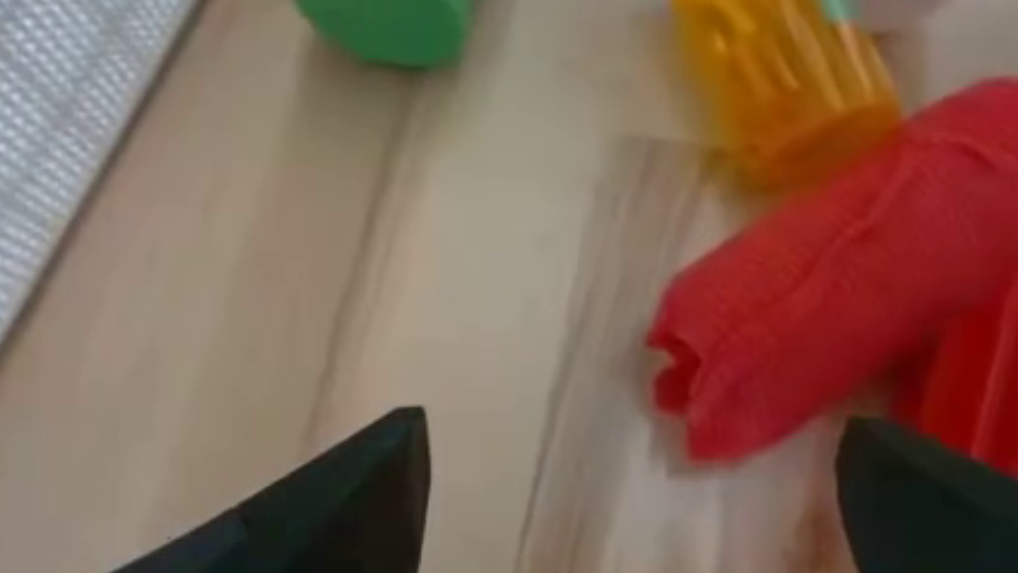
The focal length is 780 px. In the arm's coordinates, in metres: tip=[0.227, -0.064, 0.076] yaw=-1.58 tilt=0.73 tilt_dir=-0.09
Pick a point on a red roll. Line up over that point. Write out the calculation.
Red roll: at (869, 263)
Where the gripper would land: (582, 516)
Gap right in the picture ≈ 0.059 m
Gap up in the picture ≈ 0.048 m
Picture right, in the arm's axes = (cos(yaw), sin(yaw)) = (cos(-1.58), sin(-1.58)) = (-0.009, -1.000)
Picture up, in the arm's axes = (-sin(yaw), cos(yaw)) = (1.000, -0.009)
Move = gap right × picture right + gap up × picture up = 0.059 × (-0.009, -1.000) + 0.048 × (1.000, -0.009) = (0.047, -0.059) m
New position = tip + move = (0.227, -0.064) + (0.047, -0.059) = (0.274, -0.123) m
Distance to move = √(0.047² + (-0.059)²) = 0.075 m
Lined up already (within 0.02 m)? 0.075 ≥ 0.02, so no
